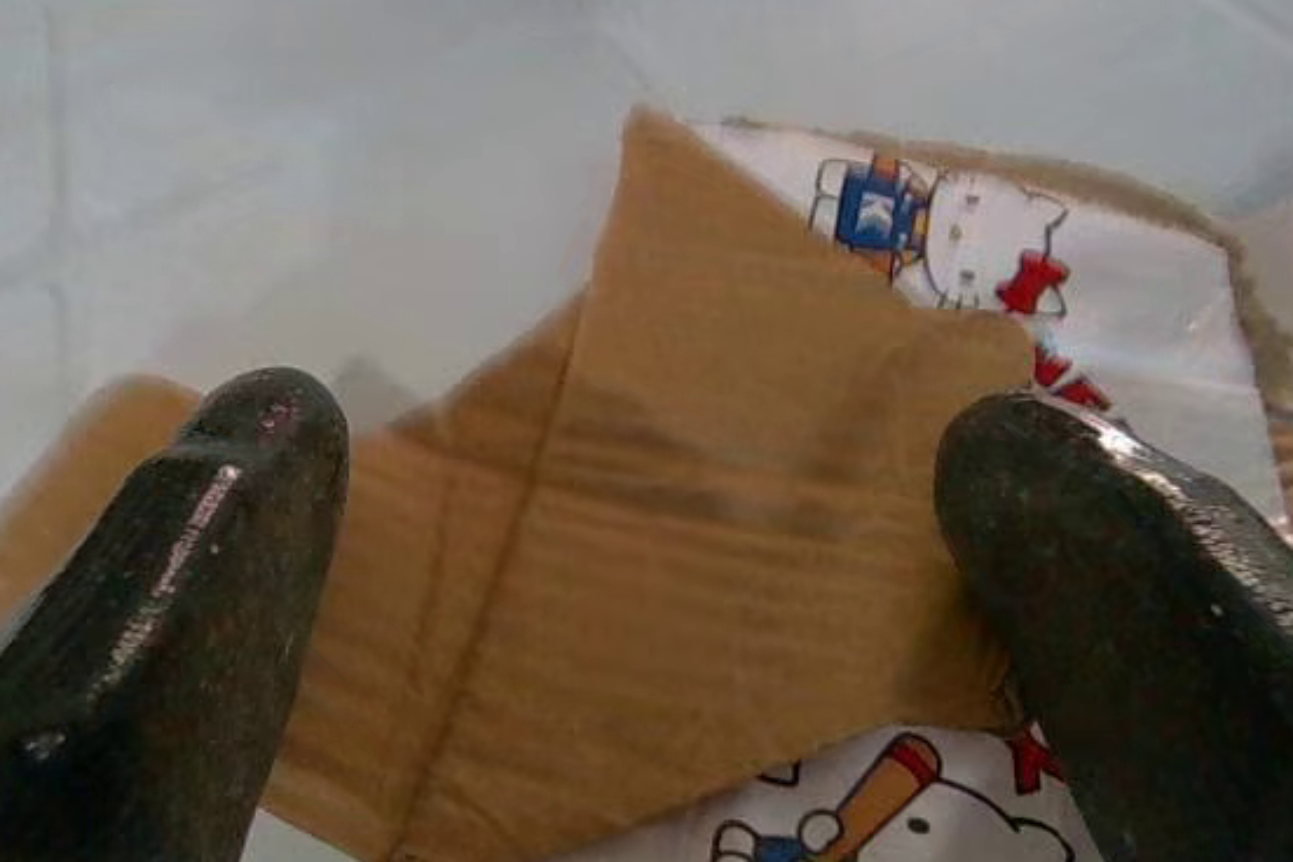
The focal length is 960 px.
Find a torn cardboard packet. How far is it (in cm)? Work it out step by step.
Location: (647, 488)
Edges: (389, 421), (893, 720)
Size in pixels = √((893 − 389)² + (720 − 421)²) = 586 px
Real size ≈ 6.8 cm
Depth = focal length × real size / size in pixels = 960 × 6.8 / 586 = 11.1 cm
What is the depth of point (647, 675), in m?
0.096
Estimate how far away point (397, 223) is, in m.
0.166
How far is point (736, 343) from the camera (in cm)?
11.7
